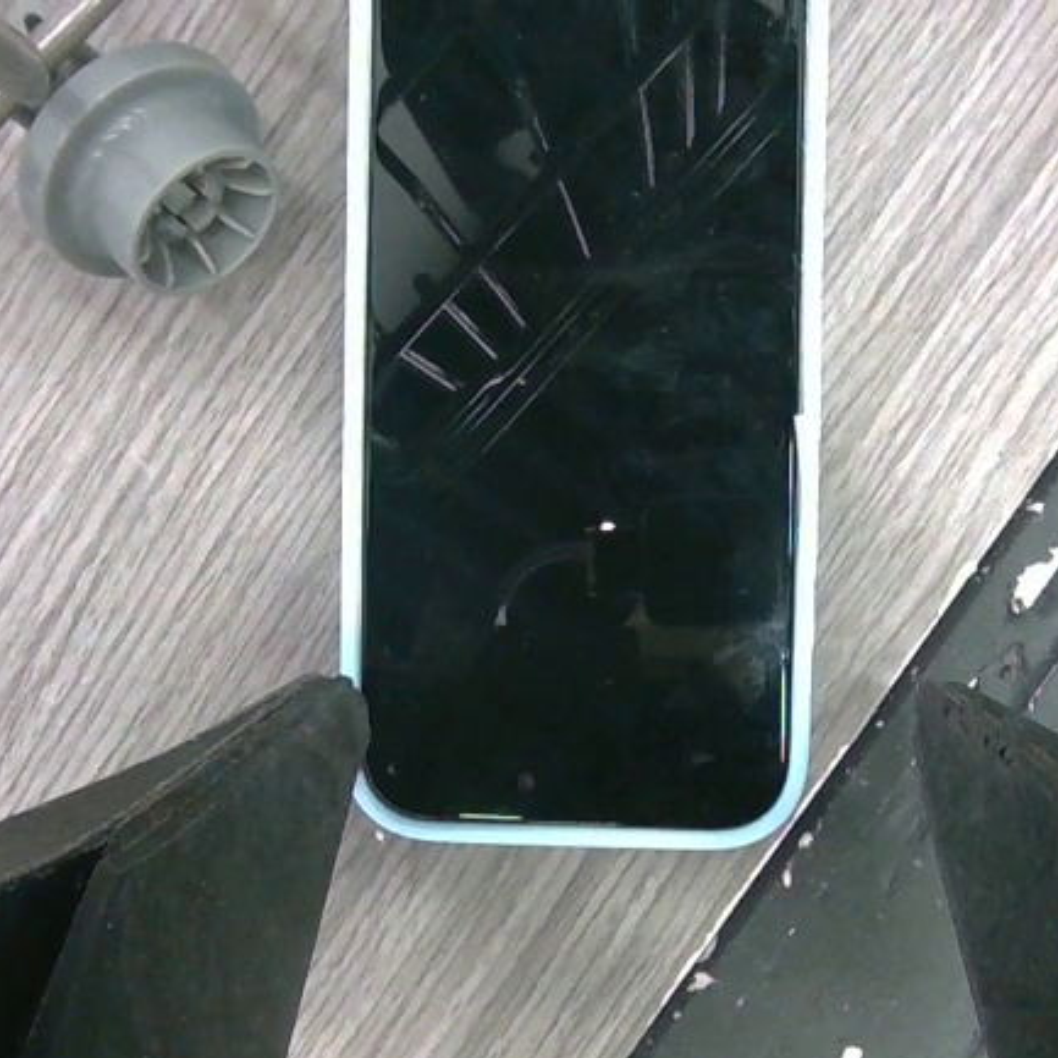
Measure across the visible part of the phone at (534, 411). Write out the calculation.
Actual size ≈ 6.8 cm
Opposite edges: (369, 408), (794, 416)
Apparent size = sqrt((794 - 369)^2 + (416 - 408)^2) = 425 px
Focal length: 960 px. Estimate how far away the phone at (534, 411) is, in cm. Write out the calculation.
Distance = focal length * actual size / apparent size = 960 * 6.8 / 425 = 15.4 cm
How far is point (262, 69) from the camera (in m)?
0.162
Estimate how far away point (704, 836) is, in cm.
15.5
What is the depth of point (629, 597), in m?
0.154
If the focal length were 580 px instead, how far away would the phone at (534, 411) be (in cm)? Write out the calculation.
Distance = focal length * actual size / apparent size = 580 * 6.8 / 425 = 9.3 cm
